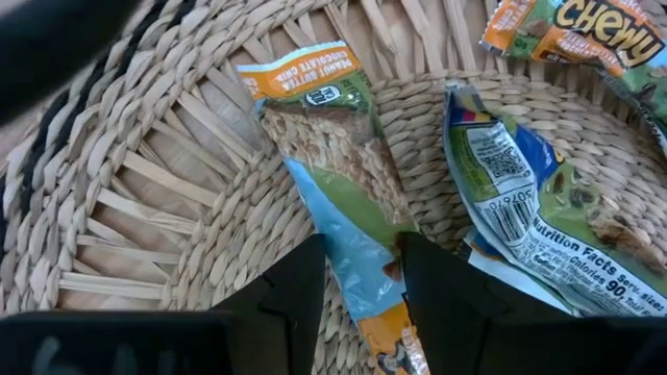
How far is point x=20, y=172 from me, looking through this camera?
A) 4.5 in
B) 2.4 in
A)
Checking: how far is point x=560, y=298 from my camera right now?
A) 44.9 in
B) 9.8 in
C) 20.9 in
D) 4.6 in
D)
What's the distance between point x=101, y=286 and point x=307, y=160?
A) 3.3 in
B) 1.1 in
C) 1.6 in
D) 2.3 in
A)
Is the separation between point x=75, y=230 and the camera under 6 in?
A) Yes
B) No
A)
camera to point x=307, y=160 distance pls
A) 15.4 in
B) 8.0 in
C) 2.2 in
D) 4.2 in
D)
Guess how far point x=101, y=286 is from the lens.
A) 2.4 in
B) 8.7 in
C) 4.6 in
C)
